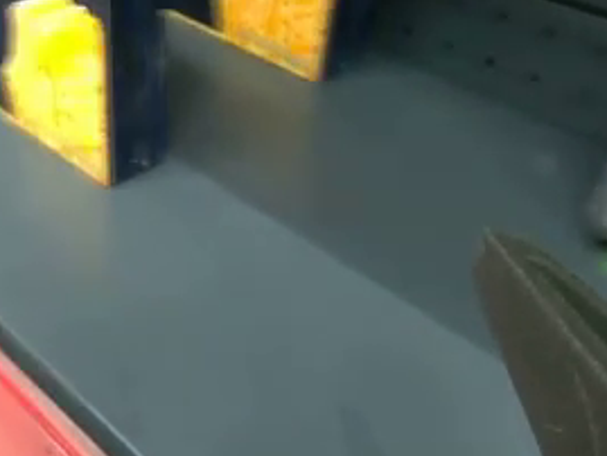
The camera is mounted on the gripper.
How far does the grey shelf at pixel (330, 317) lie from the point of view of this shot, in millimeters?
271 millimeters.
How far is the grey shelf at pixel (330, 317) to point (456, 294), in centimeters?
5.1 centimeters.
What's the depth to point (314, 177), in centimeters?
32.8 centimeters.
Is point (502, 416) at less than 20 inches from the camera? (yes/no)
Yes.
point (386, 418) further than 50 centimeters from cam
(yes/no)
No.
